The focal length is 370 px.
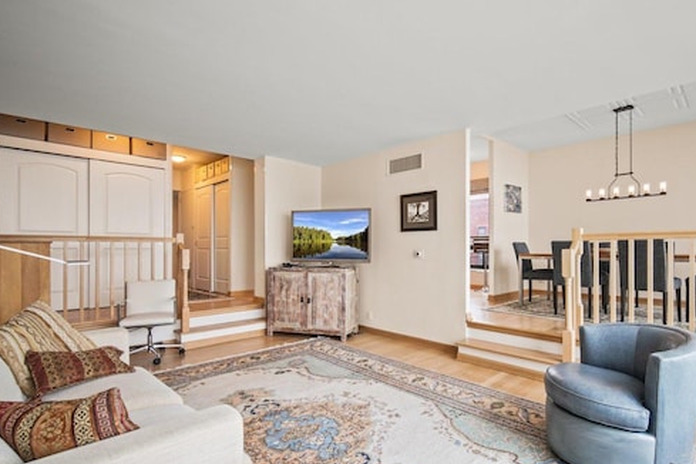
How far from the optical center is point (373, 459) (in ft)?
6.56

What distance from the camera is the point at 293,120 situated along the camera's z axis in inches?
155

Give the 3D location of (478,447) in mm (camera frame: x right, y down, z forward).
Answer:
(791, 1298, 2062)

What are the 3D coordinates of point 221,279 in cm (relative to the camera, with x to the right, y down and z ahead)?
(-222, 88, 679)

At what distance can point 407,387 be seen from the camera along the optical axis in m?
3.01

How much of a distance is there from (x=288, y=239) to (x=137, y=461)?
458cm

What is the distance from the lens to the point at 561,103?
129 inches

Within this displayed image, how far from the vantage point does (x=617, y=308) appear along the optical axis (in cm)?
439

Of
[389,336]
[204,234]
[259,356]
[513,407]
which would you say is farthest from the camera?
[204,234]

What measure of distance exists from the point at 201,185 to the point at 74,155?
2.26 m

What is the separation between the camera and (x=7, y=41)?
104 inches

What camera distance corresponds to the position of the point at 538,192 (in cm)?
621

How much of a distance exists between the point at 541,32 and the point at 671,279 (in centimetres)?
240

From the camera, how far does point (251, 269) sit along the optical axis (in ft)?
21.3

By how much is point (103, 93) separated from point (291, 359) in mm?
2923

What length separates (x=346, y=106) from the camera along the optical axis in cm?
353

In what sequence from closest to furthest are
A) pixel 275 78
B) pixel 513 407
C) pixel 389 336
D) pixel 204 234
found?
pixel 513 407 < pixel 275 78 < pixel 389 336 < pixel 204 234

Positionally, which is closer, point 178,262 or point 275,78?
point 275,78

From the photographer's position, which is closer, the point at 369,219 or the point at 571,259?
the point at 571,259

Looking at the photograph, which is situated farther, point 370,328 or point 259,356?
point 370,328

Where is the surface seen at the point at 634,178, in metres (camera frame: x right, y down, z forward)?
(4.30, -0.79, 5.19)

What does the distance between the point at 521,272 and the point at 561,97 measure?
2.57m

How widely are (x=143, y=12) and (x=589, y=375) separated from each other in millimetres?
3284
